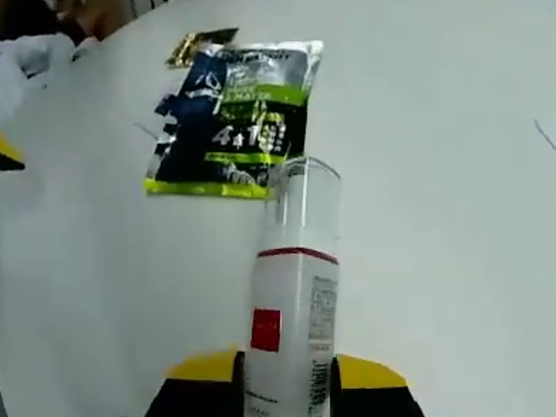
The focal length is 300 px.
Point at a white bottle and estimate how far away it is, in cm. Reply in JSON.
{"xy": [286, 338], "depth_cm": 9.4}
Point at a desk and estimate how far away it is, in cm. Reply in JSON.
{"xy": [502, 289], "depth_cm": 14.8}
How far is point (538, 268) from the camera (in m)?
0.148
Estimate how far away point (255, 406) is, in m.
0.095
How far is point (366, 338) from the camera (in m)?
0.152
